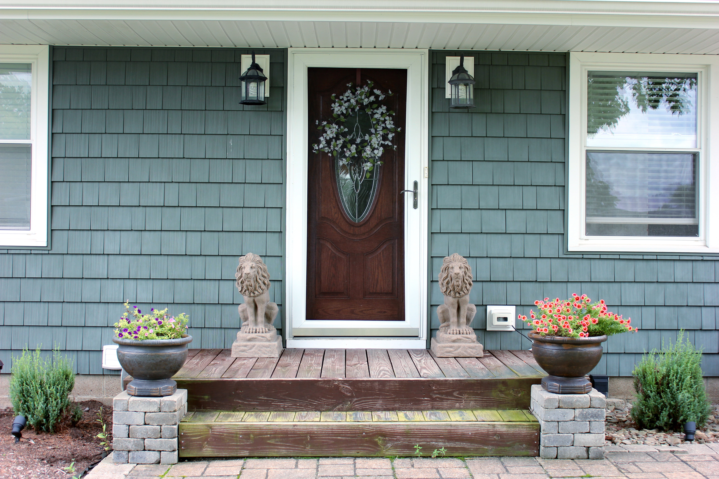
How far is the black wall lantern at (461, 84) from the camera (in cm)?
336.7
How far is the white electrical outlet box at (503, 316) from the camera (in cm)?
349.6
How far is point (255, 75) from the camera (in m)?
3.328
